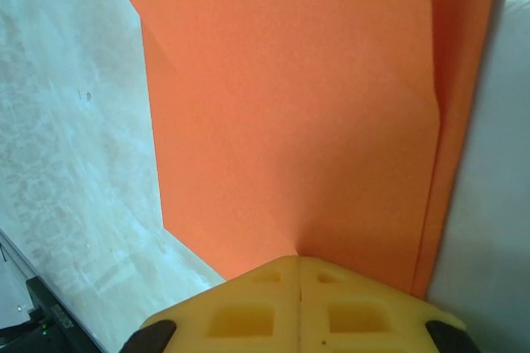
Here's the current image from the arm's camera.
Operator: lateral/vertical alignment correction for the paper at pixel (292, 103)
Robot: To center the paper at pixel (292, 103) on the tool axis, the gripper moves 0.1 inches left and 1.7 inches up.
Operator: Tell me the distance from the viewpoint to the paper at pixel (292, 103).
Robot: The paper at pixel (292, 103) has a depth from the camera of 2.9 inches.
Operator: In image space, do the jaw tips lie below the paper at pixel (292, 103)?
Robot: Yes.
